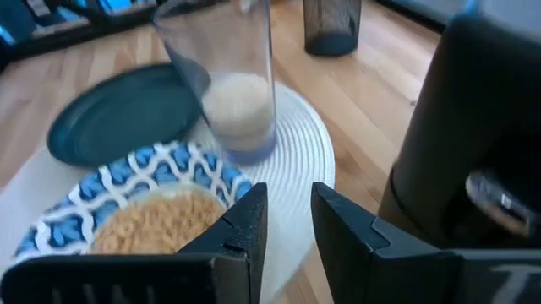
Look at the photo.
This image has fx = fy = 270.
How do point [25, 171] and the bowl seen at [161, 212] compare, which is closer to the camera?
That would be the bowl seen at [161, 212].
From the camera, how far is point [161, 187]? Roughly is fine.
Roughly 26 cm.
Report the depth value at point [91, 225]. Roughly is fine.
Estimated at 24 cm.
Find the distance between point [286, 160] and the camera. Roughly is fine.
Approximately 28 cm.
